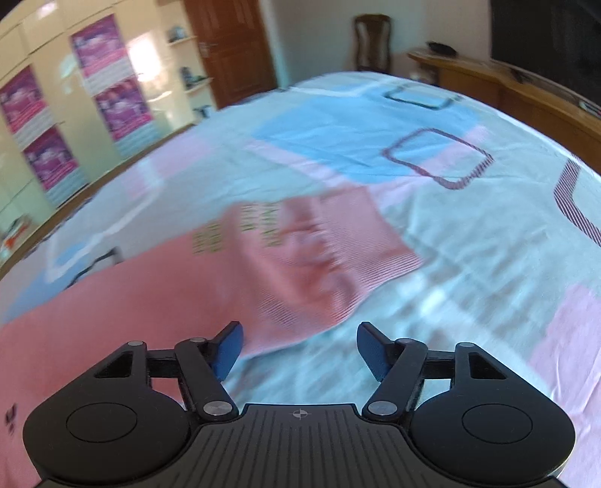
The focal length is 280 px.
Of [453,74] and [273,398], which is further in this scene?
[453,74]

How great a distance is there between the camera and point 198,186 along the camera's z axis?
0.328 metres

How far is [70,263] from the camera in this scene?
0.300m

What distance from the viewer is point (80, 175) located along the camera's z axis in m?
1.758

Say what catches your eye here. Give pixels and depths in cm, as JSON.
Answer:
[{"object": "ribbed cuff", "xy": [368, 244], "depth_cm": 21.6}, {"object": "brown door", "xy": [233, 49], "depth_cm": 242.6}, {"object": "wooden chair", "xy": [372, 41], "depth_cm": 174.2}]

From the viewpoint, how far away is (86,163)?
1750 mm

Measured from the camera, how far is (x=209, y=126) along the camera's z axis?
18.39 inches

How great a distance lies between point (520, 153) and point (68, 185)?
2737mm

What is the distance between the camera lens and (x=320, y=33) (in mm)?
2129

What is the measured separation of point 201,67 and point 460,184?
10.173 ft

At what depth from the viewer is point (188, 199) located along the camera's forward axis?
0.313m

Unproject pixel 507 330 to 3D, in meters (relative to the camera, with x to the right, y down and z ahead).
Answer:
(0.142, 0.048, 0.147)

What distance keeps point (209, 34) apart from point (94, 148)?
1.721 metres

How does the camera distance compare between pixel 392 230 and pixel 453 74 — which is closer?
pixel 392 230

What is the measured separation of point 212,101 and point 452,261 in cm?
315.9

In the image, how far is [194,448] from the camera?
4.3 cm

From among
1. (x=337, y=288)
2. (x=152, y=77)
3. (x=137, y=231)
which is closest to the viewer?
(x=337, y=288)

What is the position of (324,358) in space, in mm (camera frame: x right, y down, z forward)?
(16, 62, 169)
